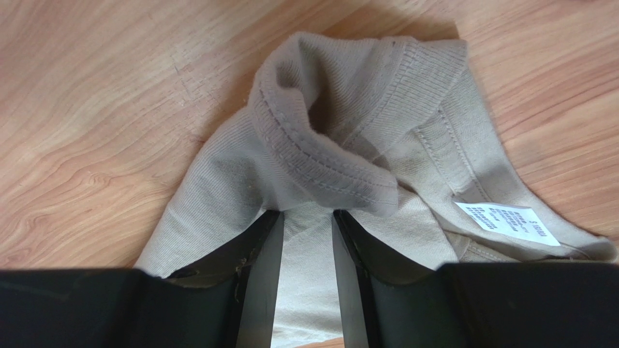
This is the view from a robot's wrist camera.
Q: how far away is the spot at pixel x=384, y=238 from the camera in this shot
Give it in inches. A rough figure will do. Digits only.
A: 6
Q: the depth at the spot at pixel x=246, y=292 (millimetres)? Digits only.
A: 67
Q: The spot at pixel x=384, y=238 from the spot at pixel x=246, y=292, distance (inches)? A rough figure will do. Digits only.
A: 4
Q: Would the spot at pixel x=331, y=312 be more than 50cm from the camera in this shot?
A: Nope
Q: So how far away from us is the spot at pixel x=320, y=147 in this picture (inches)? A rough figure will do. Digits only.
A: 4
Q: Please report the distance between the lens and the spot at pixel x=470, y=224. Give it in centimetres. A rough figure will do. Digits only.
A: 15
